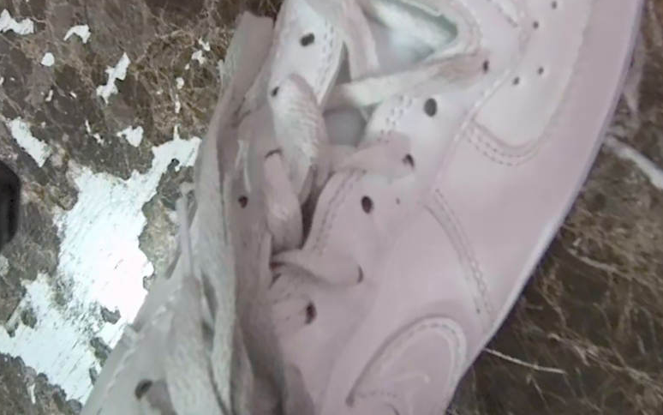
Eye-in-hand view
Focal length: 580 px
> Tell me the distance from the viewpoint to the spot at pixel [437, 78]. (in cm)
The spot at pixel [437, 78] sits about 12.8 centimetres away.
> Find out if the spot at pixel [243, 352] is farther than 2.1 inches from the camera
Yes
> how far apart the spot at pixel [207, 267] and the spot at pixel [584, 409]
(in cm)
~14.5 centimetres
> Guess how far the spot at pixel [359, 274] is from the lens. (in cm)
Somewhere near 12.9 centimetres.
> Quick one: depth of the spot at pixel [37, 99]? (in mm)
237 millimetres or so.
